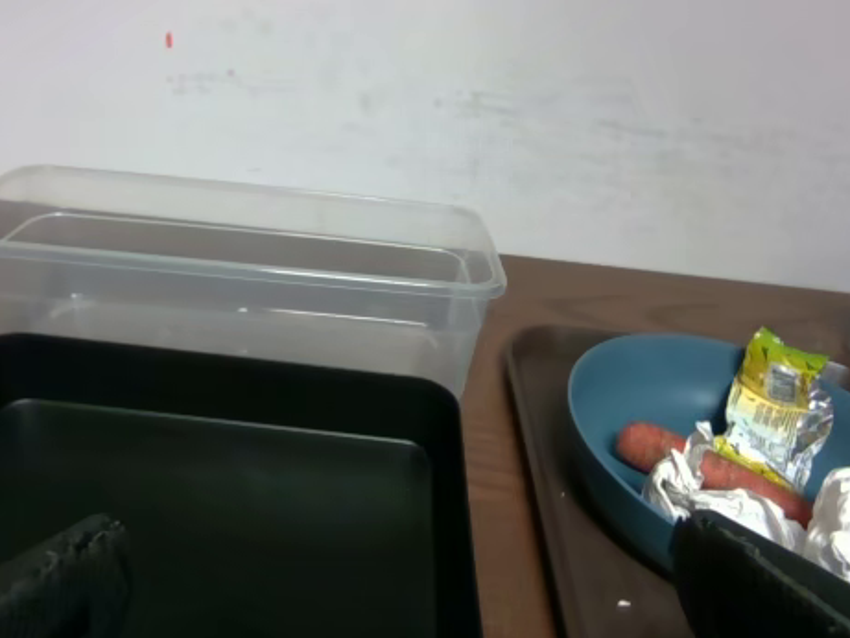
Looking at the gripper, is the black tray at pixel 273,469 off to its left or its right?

left

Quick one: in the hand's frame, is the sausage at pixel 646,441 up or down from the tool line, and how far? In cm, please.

down: 13.2

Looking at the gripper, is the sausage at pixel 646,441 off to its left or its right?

right

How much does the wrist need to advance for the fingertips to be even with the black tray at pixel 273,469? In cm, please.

18.7

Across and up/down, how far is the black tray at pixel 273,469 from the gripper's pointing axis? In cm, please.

left: 6.7 and down: 13.6

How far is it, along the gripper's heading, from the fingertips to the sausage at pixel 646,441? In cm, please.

20.7

